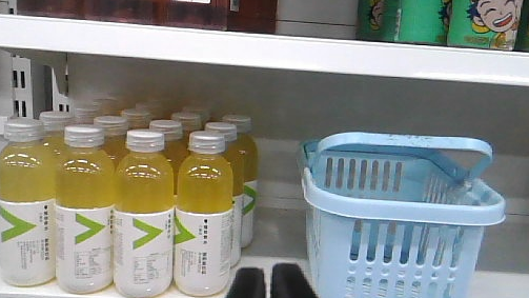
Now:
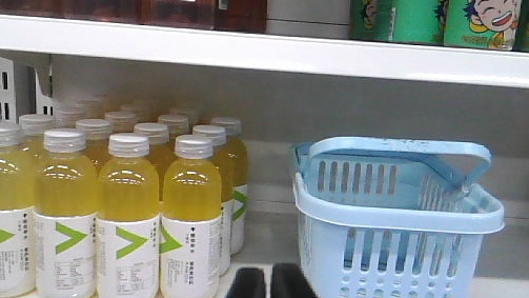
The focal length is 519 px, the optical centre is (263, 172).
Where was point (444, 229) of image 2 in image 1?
[447, 220]
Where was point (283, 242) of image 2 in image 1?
[291, 236]
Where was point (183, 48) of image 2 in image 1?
[198, 48]
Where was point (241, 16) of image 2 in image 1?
[252, 17]
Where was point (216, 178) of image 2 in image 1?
[228, 172]
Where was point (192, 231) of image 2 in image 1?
[205, 223]
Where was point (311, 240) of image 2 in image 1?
[319, 232]
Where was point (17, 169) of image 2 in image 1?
[38, 162]
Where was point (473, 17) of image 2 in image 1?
[476, 18]
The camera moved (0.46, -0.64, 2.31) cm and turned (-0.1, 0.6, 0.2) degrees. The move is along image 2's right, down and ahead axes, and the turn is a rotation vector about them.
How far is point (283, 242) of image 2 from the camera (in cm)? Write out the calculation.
Same point in image 1: (291, 236)
Lens distortion: small
Without the rotation = (291, 236) rotated by (0.1, -0.6, -0.2) degrees = (286, 235)
Parallax in y = 235 - 242 = -7 px, too small to triangulate
Estimated depth ≈ 76.2 cm
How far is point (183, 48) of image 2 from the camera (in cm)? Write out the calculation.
Same point in image 1: (198, 48)
Lens distortion: small
Without the rotation = (198, 48) rotated by (0.1, -0.6, -0.2) degrees = (192, 47)
Parallax in x = 192 - 183 = 9 px, too small to triangulate
Estimated depth ≈ 46.8 cm
